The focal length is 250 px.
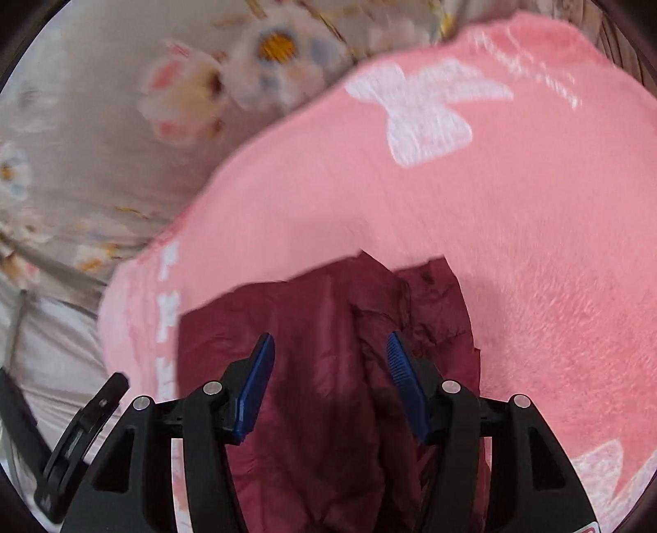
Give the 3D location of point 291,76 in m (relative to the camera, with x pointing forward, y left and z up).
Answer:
(0.343, 0.067, 0.350)

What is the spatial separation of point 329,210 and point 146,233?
53.3 cm

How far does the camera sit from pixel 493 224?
7.26 inches

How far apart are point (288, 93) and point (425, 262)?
397 millimetres

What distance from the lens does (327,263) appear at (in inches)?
9.47

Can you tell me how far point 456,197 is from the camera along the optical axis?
21.2cm

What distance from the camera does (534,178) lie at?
0.555 ft

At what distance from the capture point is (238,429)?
0.063m

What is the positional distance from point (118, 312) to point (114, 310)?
27 millimetres

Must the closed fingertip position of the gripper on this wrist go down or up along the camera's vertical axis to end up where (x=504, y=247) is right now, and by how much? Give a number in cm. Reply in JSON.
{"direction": "up", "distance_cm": 6.0}

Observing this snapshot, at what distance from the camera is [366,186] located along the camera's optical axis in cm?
27.4

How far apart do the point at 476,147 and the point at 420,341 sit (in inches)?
8.23

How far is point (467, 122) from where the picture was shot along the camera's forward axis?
0.226m

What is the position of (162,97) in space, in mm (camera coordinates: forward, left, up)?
(264, 269, 285)

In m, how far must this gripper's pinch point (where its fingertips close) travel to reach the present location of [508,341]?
0.133

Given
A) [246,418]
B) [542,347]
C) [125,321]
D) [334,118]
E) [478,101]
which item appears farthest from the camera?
[125,321]

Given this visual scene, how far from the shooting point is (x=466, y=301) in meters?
0.177

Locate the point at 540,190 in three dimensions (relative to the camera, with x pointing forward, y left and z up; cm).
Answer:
(16.4, -19.4, 7.8)

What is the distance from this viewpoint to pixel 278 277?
309 millimetres

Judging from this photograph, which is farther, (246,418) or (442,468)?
(246,418)

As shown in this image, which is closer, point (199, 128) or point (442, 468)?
point (442, 468)

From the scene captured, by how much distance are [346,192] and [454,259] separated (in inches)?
5.90

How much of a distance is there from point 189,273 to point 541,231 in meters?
0.541

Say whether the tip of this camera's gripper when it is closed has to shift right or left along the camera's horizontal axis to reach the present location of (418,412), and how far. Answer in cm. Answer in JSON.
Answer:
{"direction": "right", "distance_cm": 2.8}

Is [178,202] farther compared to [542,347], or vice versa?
[178,202]

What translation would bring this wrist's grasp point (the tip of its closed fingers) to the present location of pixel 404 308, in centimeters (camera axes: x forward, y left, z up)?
(5.9, -5.6, 1.0)

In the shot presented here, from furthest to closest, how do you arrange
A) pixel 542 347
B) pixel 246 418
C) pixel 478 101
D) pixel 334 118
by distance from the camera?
pixel 334 118 → pixel 478 101 → pixel 542 347 → pixel 246 418
